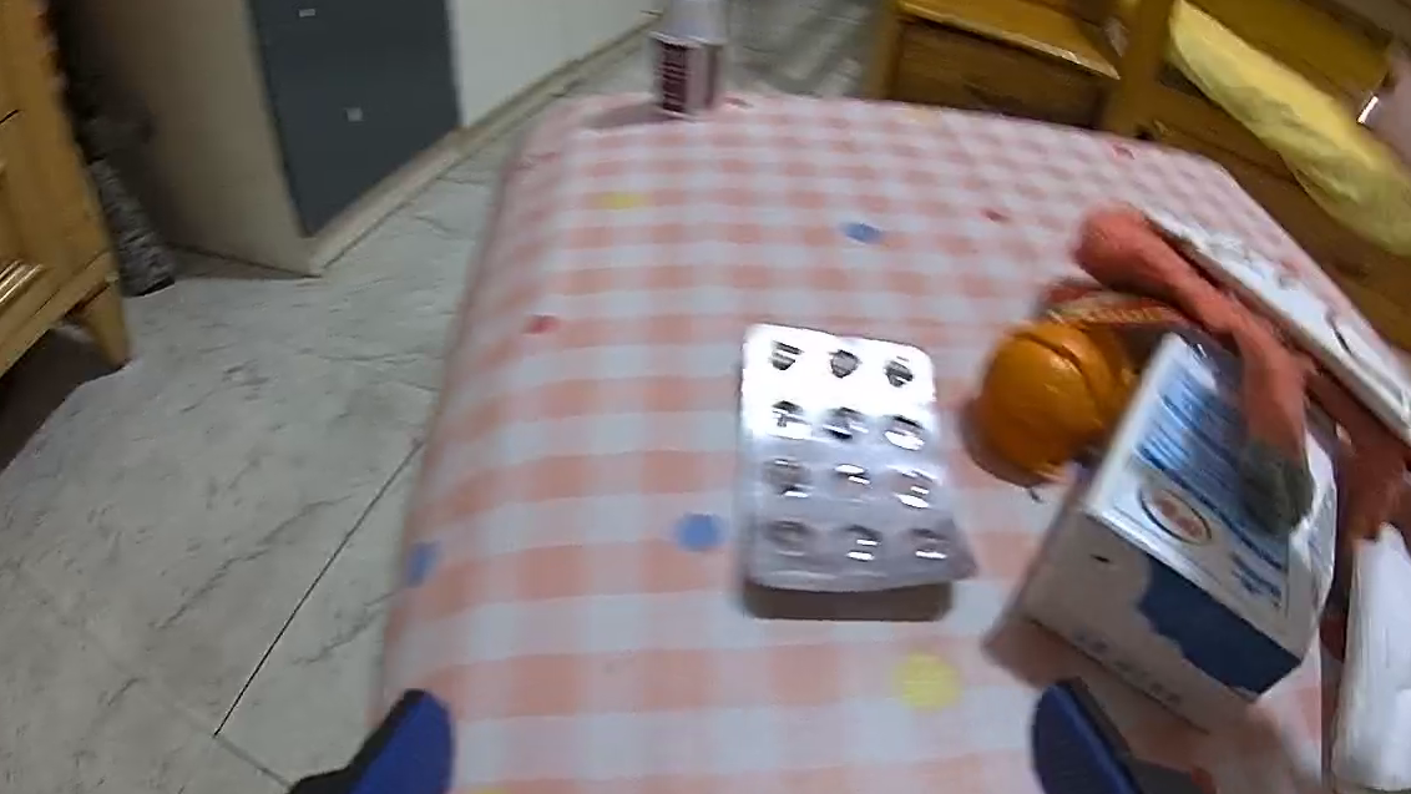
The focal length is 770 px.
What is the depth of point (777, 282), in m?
0.265
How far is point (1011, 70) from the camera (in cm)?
120.9
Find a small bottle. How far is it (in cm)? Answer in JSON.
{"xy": [688, 45], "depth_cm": 32.8}
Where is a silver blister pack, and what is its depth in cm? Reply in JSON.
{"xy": [844, 463], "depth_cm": 21.0}
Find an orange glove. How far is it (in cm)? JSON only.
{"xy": [1280, 350], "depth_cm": 18.5}
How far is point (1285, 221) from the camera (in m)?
1.084
